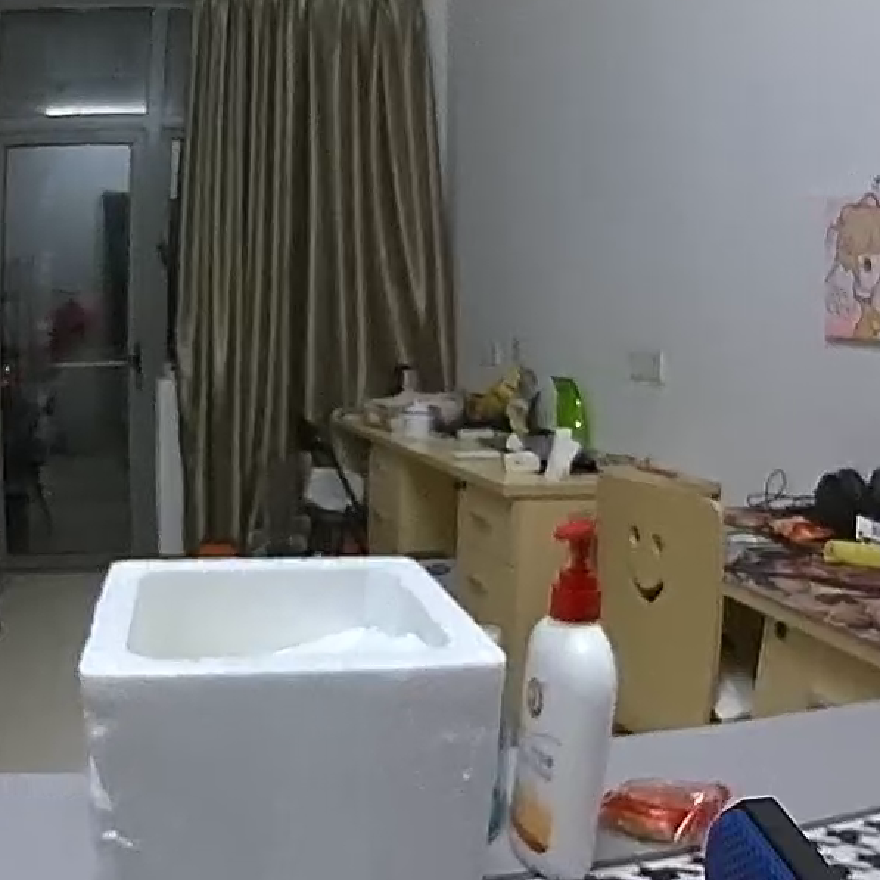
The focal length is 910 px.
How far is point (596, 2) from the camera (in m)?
2.40
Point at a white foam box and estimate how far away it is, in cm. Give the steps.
Position in the image: (292, 728)
Edges: (93, 774), (495, 768)
Apparent size = sqrt((495 - 93)^2 + (774 - 768)^2) = 402 px
Actual size ≈ 16.5 cm
Depth = focal length * actual size / apparent size = 910 * 16.5 / 402 = 37.4 cm
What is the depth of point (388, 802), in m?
0.37
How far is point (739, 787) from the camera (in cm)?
56.3
